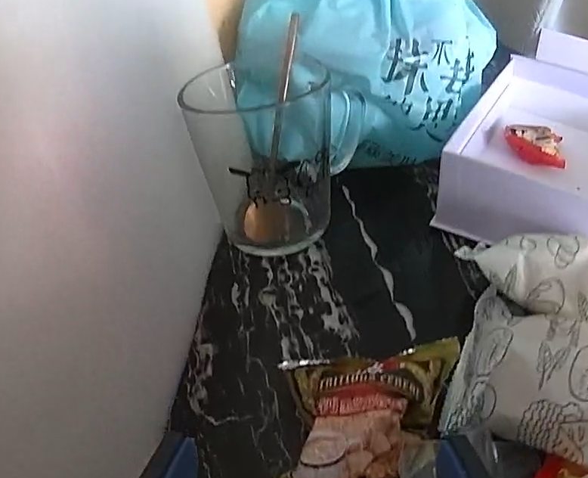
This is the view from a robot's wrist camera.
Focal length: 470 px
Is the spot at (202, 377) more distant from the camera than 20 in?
No.
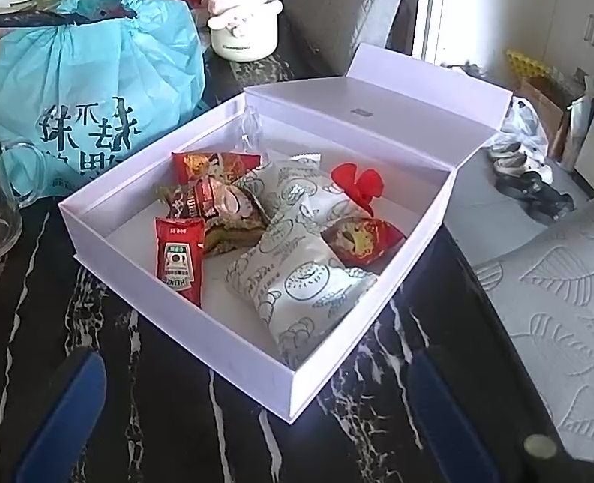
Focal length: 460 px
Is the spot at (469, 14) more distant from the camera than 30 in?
Yes.
